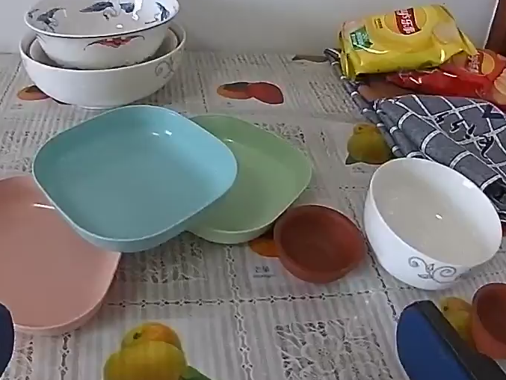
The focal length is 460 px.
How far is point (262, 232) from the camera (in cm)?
36.0
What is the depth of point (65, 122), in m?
0.49
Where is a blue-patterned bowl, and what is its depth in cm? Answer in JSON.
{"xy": [103, 16], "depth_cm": 57.5}
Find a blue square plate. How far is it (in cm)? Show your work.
Pixel: (128, 174)
Endpoints: (71, 223), (189, 120)
Apparent span = sqrt((189 - 71)^2 + (223 - 120)^2) = 157 px
Real span ≈ 13.3 cm
Distance from the camera = focal length * real span / apparent span = 460 * 13.3 / 157 = 39.0 cm
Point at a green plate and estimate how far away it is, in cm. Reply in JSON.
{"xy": [273, 170], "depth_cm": 44.4}
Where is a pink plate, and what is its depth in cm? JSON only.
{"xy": [8, 248], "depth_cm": 34.3}
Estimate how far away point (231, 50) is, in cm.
66.6
